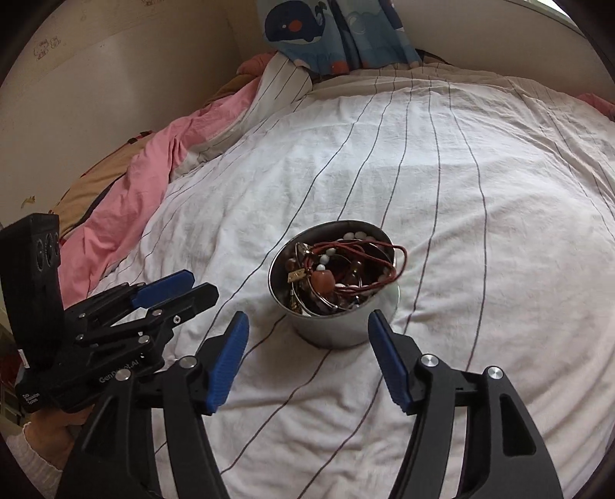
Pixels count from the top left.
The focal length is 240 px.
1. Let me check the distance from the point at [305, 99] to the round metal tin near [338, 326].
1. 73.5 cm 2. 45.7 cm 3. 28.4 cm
1. 73.5 cm
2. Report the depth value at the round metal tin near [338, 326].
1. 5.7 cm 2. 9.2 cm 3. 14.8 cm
3. 14.8 cm
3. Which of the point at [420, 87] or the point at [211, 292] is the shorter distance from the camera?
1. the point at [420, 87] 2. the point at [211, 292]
2. the point at [211, 292]
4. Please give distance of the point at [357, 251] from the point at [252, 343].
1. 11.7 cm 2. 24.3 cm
1. 11.7 cm
